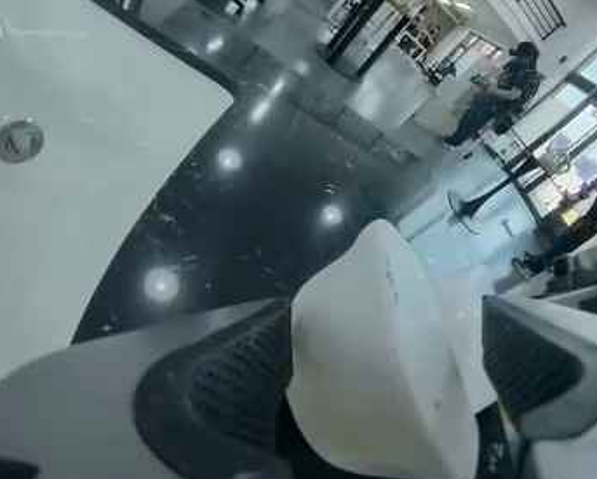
What's the range from the camera to the spot at (340, 54)?
1: 189 centimetres 2: 103 centimetres 3: 348 centimetres 4: 641 centimetres
=> 1
camera to the spot at (244, 263) distance pls
1: 16 centimetres 2: 4 centimetres 3: 8 centimetres 4: 2 centimetres
=> 1
Calculate the distance from the spot at (159, 202) to the spot at (199, 242). [cm] Roughly is fine.
=> 3 centimetres.
Find the depth of the spot at (197, 79).
1: 31 centimetres 2: 22 centimetres
=> 2
